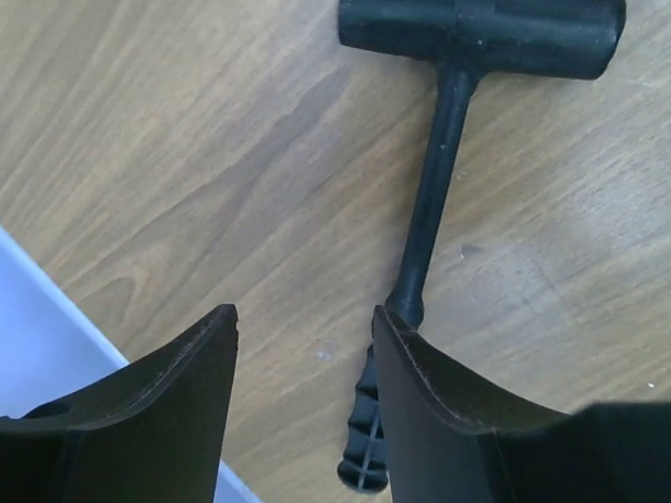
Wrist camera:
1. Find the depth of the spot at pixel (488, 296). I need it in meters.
From the look of it, the spot at pixel (488, 296) is 0.182 m from the camera.
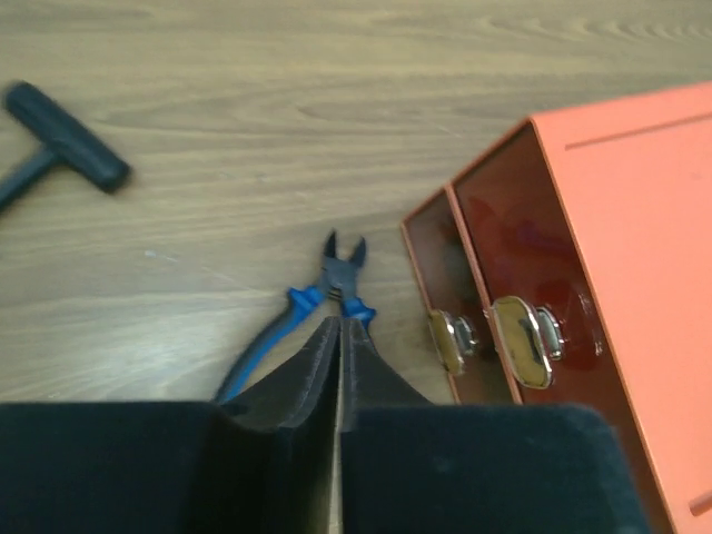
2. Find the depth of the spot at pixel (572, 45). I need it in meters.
From the look of it, the spot at pixel (572, 45) is 0.359 m from the camera.
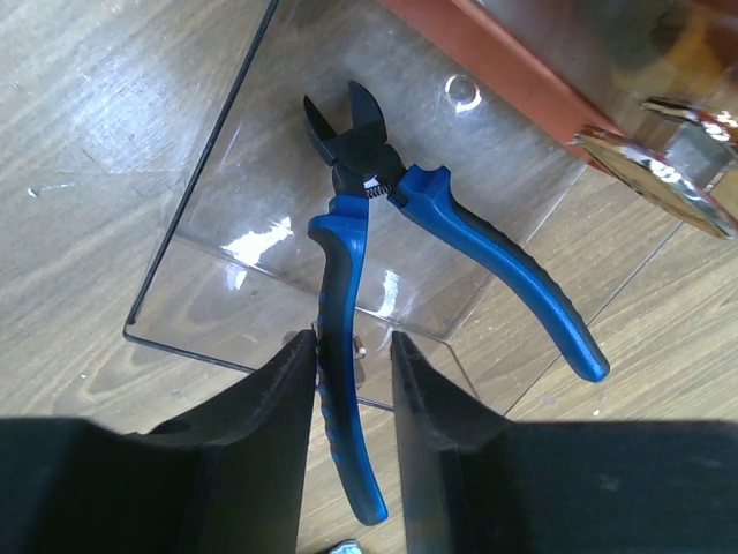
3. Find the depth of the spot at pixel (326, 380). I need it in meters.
From the look of it, the spot at pixel (326, 380) is 0.134 m from the camera.
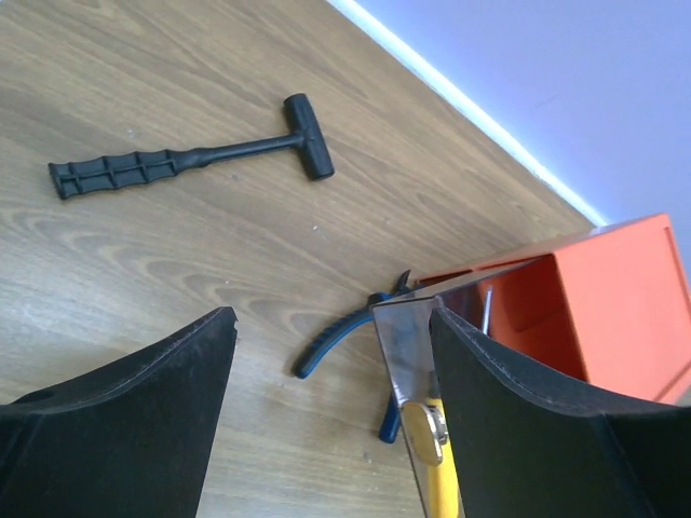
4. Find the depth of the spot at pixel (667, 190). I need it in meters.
From the look of it, the spot at pixel (667, 190) is 0.585 m from the camera.
